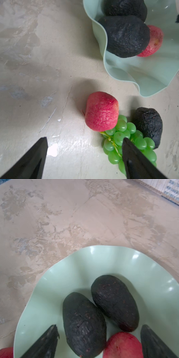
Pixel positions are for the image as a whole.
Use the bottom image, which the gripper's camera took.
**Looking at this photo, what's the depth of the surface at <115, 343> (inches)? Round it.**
roughly 6 in

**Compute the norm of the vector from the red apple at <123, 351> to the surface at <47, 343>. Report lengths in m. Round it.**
roughly 0.10 m

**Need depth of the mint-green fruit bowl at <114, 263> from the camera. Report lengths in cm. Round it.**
roughly 20 cm

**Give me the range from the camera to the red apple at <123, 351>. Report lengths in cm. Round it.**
roughly 14 cm

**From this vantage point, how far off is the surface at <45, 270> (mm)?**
roughly 253 mm

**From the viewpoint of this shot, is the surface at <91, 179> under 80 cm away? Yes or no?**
yes

